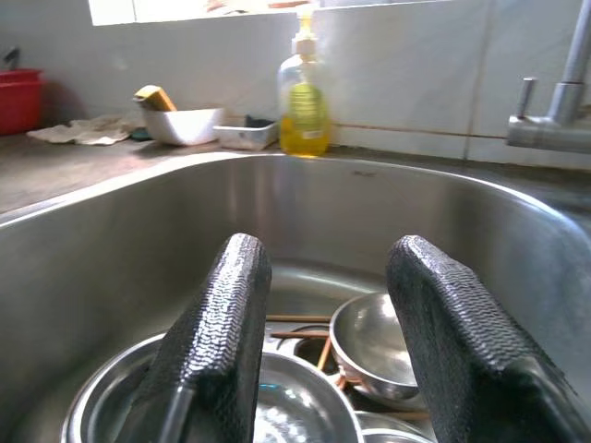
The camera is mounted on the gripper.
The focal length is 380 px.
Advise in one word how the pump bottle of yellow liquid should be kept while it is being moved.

Upright

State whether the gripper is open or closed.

It is open

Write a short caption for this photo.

Gripper over dishes in a sink

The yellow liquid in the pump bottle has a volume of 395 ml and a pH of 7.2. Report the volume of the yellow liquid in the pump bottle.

395 ml

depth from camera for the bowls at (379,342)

Estimated at 42 cm.

